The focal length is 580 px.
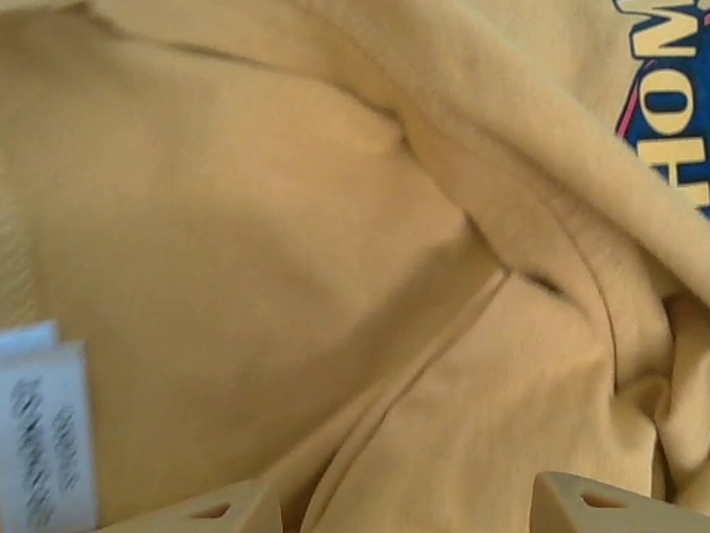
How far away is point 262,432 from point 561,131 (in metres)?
0.095

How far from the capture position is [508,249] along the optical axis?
0.144 metres

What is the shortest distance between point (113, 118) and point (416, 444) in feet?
0.337

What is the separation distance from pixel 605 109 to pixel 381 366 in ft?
0.305

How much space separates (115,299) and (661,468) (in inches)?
5.32

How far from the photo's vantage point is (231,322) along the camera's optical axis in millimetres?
136

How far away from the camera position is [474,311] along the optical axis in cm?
14.0

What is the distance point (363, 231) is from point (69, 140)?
0.229 feet

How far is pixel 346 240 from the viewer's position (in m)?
0.145

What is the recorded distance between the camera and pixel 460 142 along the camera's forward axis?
139mm

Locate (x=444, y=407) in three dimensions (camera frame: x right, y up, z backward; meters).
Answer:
(0.021, -0.033, -0.135)

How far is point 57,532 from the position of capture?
0.116m

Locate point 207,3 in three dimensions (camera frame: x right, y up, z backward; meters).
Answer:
(-0.034, 0.061, -0.139)

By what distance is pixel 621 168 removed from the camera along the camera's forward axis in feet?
0.400

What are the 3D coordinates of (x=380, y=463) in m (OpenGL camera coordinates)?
(0.006, -0.045, -0.131)

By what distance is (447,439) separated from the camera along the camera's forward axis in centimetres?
13.3

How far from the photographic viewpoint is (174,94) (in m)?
0.143
